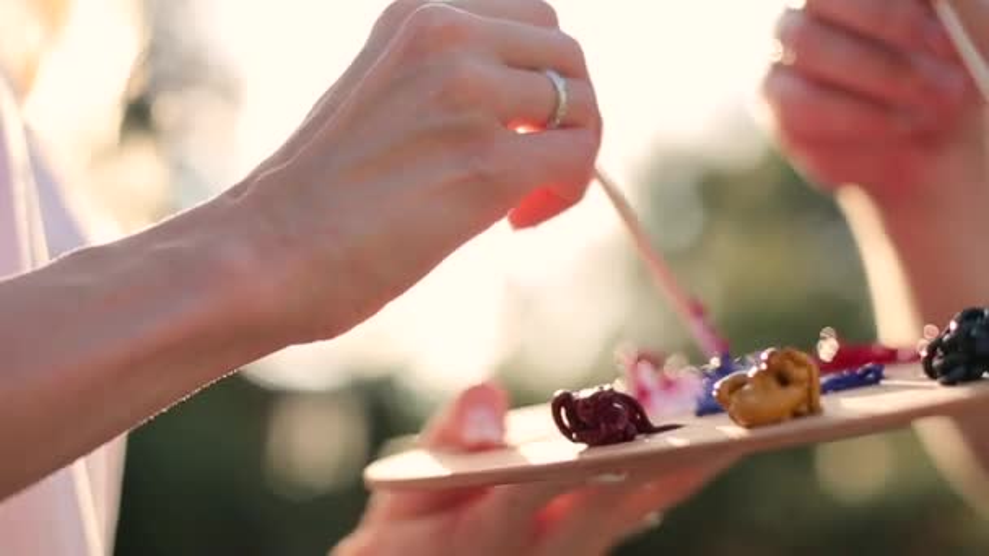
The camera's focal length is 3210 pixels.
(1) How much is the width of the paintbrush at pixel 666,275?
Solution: I'd estimate 0.7 centimeters.
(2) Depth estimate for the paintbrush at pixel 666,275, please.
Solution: 107.3 centimeters from the camera.
